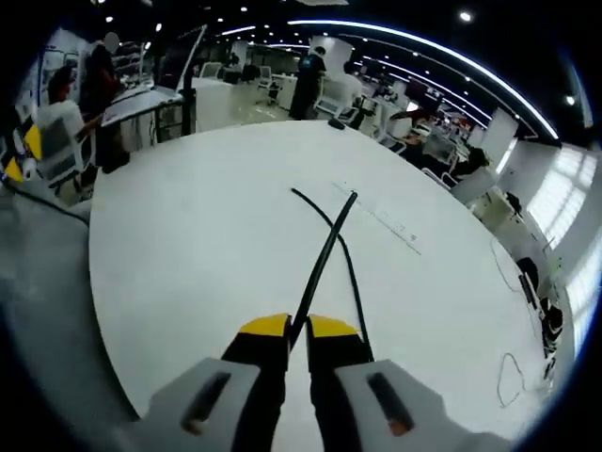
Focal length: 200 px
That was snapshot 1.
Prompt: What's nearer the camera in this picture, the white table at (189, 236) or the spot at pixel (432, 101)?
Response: The white table at (189, 236).

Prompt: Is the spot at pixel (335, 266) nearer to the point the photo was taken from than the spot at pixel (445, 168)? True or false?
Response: True.

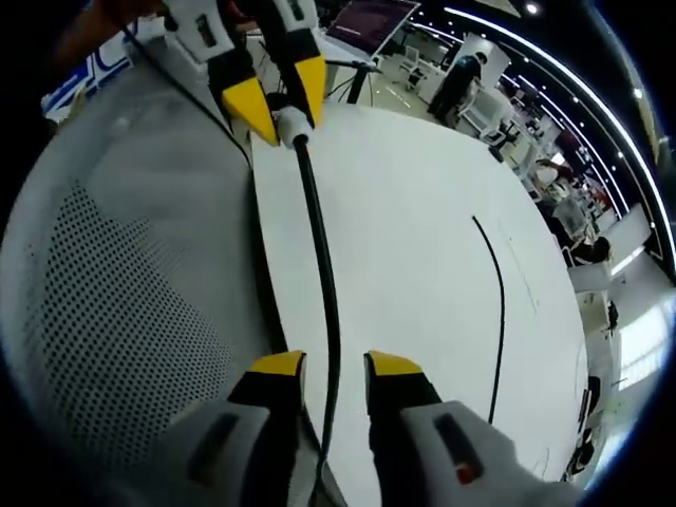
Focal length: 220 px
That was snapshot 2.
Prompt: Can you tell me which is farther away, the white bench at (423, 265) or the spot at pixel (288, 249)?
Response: The white bench at (423, 265).

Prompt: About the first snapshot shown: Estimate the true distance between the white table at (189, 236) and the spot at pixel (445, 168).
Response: Roughly 2301mm.

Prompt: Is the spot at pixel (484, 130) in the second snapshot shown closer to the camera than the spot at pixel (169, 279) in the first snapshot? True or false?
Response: False.

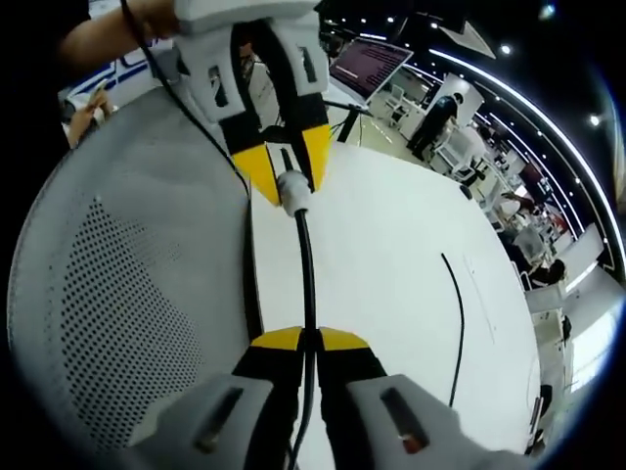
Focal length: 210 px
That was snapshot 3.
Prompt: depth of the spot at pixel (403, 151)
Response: Roughly 3086mm.

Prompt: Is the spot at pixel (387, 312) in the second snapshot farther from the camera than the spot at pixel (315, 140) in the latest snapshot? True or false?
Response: True.

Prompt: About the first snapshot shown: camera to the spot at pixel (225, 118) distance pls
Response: Roughly 1912mm.

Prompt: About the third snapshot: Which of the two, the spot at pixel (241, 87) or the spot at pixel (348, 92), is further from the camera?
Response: The spot at pixel (348, 92).

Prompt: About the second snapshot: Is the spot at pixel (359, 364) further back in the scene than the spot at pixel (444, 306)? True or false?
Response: False.

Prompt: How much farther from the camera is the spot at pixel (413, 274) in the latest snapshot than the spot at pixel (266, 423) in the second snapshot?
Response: 327mm.

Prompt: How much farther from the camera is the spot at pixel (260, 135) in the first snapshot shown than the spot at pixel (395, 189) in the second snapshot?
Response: 236mm.

